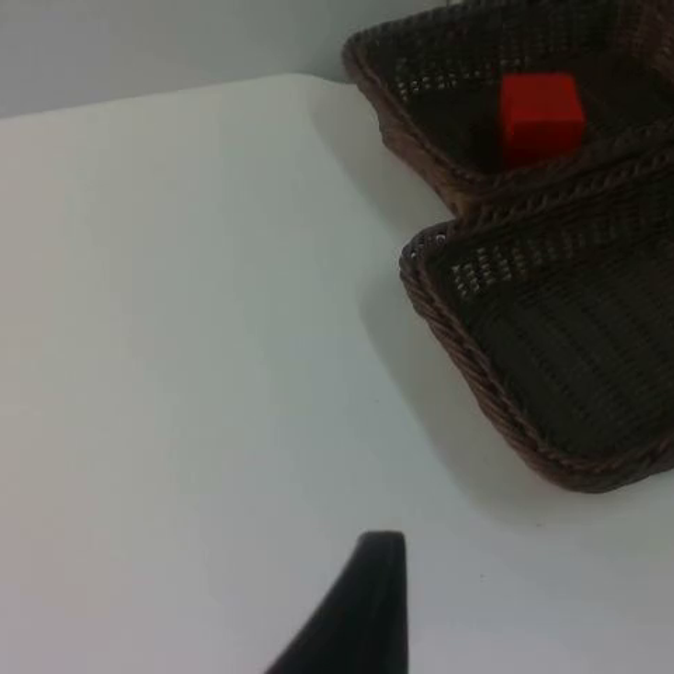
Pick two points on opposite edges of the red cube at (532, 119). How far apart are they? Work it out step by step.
Actual size ~ 5.5 cm
Endpoints: (500, 121), (584, 116)
Size in pixels = sqrt((584 - 500)**2 + (121 - 116)**2) = 84 px
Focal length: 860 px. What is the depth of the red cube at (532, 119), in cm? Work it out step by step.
Depth = focal length * actual size / size in pixels = 860 * 5.5 / 84 = 56.3 cm
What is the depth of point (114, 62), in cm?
64.5
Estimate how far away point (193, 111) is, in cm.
66.9
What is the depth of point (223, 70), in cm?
68.1
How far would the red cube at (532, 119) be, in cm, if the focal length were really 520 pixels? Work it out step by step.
Depth = focal length * actual size / size in pixels = 520 * 5.5 / 84 = 34.0 cm
